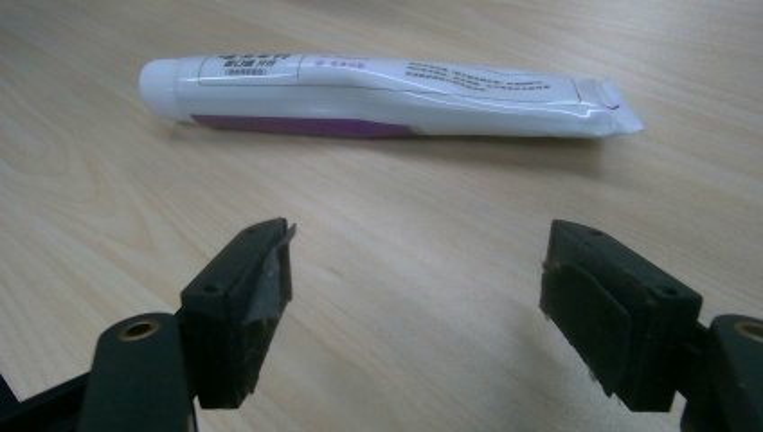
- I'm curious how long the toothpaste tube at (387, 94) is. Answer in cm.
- Looks like 20.1 cm.
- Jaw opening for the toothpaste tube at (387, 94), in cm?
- About 2.9 cm, judging by the image.
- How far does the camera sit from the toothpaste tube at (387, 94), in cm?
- That's 14.9 cm.
